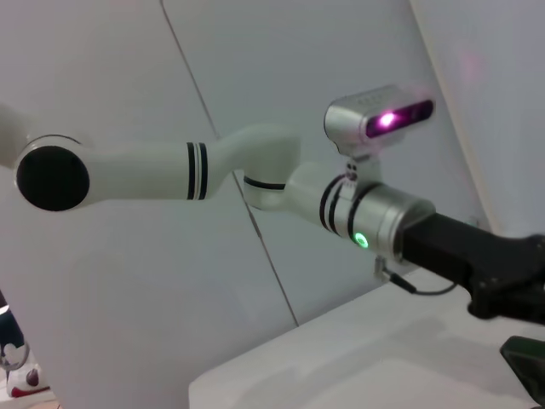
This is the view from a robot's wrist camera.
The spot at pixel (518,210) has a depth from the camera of 909 mm.
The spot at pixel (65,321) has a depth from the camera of 840 mm.
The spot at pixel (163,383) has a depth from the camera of 886 mm.
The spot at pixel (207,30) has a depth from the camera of 848 mm.
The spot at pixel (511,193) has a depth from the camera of 904 mm.
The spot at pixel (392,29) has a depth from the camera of 916 mm.
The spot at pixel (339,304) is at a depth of 938 mm.
